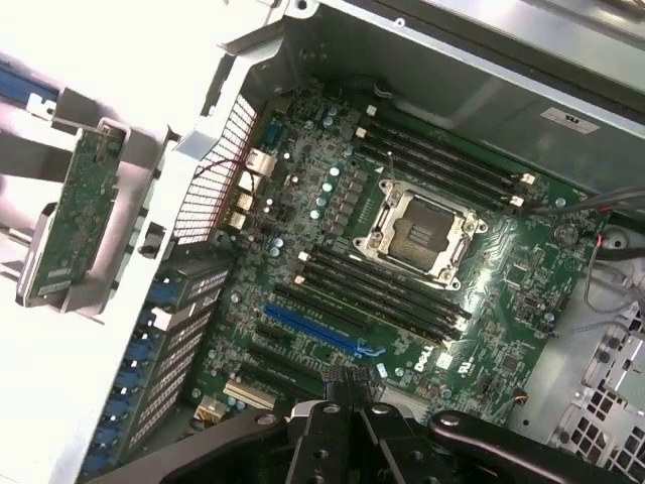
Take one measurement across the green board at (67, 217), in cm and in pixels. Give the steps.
True size ≈ 5.5 cm
Endpoints: (45, 209), (102, 230)
Size in the image = √((102 − 45)² + (230 − 209)²) = 61 px
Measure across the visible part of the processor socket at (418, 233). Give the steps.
True size ≈ 8.3 cm
Endpoints: (377, 215), (464, 253)
Size in the image = √((464 − 377)² + (253 − 215)²) = 95 px
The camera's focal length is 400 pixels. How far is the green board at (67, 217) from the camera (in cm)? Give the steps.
Distance = focal length × true size / size in the image = 400 × 5.5 / 61 = 36.1 cm
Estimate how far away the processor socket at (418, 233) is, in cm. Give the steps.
Distance = focal length × true size / size in the image = 400 × 8.3 / 95 = 34.9 cm
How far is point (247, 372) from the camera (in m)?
0.363
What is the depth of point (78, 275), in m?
0.364
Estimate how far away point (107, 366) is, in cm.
22.0
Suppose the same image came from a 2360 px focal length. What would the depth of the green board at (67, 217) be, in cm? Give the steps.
Distance = focal length × true size / size in the image = 2360 × 5.5 / 61 = 212.8 cm
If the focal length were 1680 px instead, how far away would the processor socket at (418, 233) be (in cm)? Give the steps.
Distance = focal length × true size / size in the image = 1680 × 8.3 / 95 = 146.8 cm
